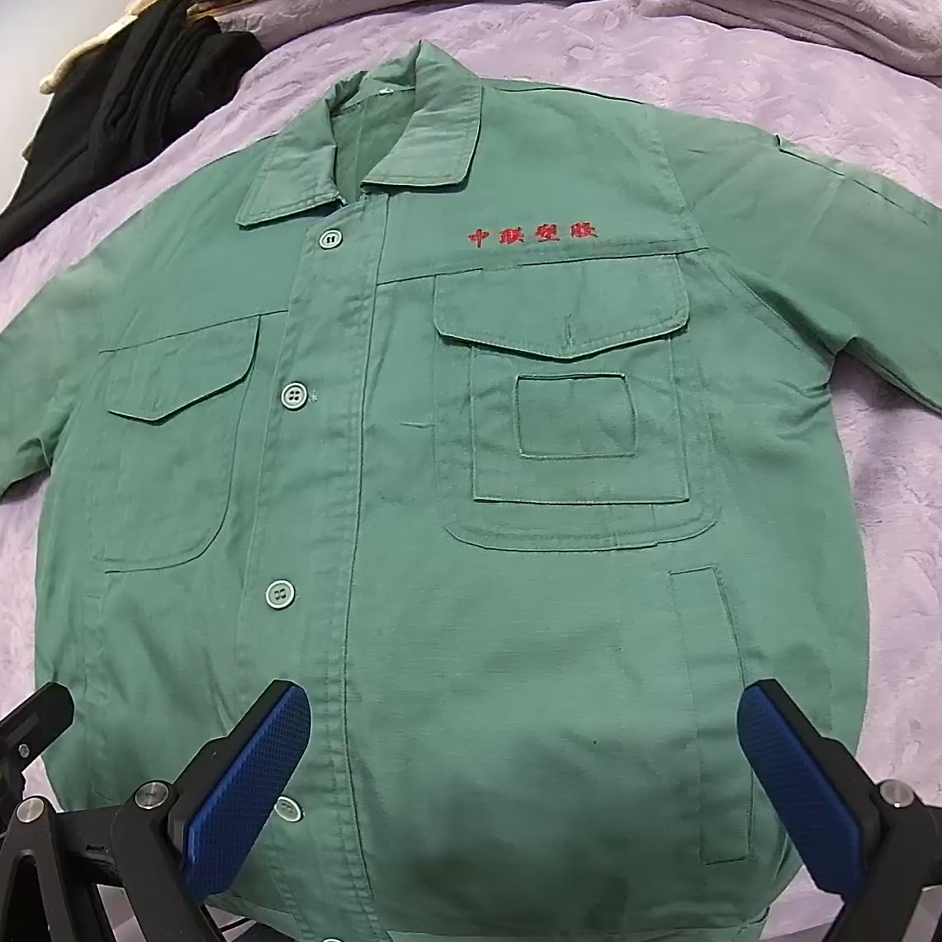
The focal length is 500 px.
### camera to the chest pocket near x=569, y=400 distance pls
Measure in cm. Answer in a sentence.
From the viewpoint of this photo, the chest pocket near x=569, y=400 is 22.3 centimetres away.

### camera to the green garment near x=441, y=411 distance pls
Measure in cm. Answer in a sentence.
From the viewpoint of this photo, the green garment near x=441, y=411 is 22.7 centimetres away.

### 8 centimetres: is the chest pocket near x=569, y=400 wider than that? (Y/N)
Y

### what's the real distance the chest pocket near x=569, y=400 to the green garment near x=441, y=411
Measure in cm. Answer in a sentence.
A straight line from the chest pocket near x=569, y=400 to the green garment near x=441, y=411 would be 6.0 centimetres long.

